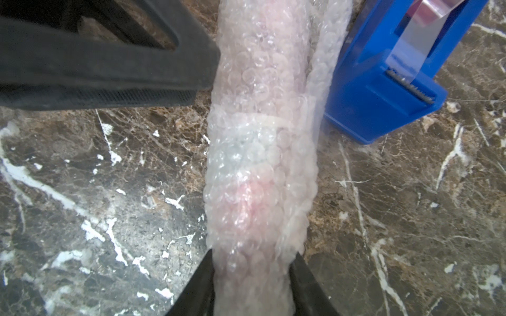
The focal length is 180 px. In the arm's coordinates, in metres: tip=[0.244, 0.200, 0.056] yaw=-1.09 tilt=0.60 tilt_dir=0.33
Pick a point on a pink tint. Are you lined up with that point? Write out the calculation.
Pink tint: at (246, 196)
Where the gripper would land if lowered vertically: (253, 258)
Error right in the picture ≈ -0.006 m
Error up in the picture ≈ 0.032 m
Picture right, in the arm's axes = (cos(yaw), sin(yaw)) = (cos(-1.09), sin(-1.09)) = (0.462, -0.887)
Picture up, in the arm's axes = (-sin(yaw), cos(yaw)) = (0.887, 0.462)
Move = error right · picture right + error up · picture up = -0.006 · (0.462, -0.887) + 0.032 · (0.887, 0.462) = (0.026, 0.020) m
Goal = tip + move = (0.244, 0.200) + (0.026, 0.020) = (0.270, 0.220) m
Distance to move = √(0.026² + 0.020²) = 0.033 m
Lined up (within 0.02 m)? 0.033 ≥ 0.02, so no
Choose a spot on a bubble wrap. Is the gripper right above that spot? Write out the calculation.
Bubble wrap: at (259, 153)
Where the gripper would land if lowered vertically: (253, 258)
Error right in the picture ≈ 0.000 m
Error up in the picture ≈ 0.051 m
Picture right, in the arm's axes = (cos(yaw), sin(yaw)) = (cos(-1.09), sin(-1.09)) = (0.462, -0.887)
Picture up, in the arm's axes = (-sin(yaw), cos(yaw)) = (0.887, 0.462)
Move = error right · picture right + error up · picture up = 0.000 · (0.462, -0.887) + 0.051 · (0.887, 0.462) = (0.045, 0.024) m
Goal = tip + move = (0.244, 0.200) + (0.045, 0.024) = (0.289, 0.224) m
Distance to move = √(0.045² + 0.024²) = 0.051 m
Lined up (within 0.02 m)? 0.051 ≥ 0.02, so no
